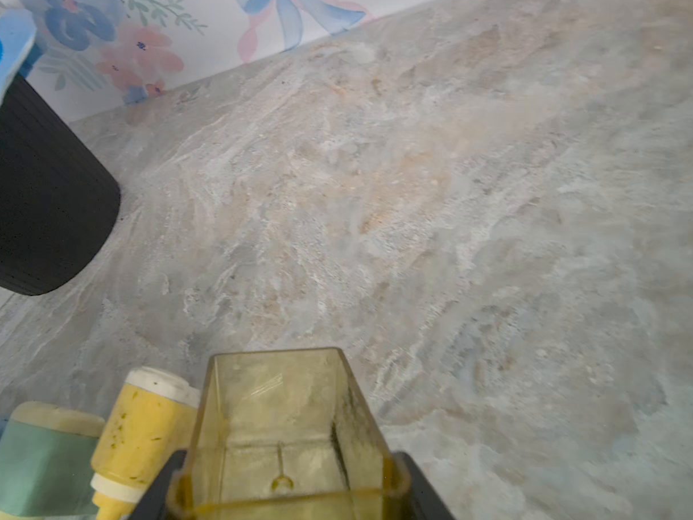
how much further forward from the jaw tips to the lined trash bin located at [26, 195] around 305 mm
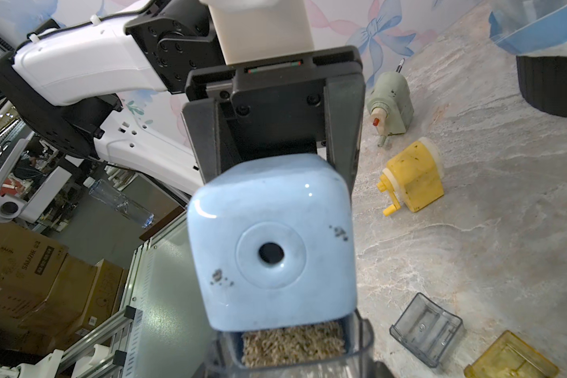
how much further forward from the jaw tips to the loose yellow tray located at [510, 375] around 111 mm
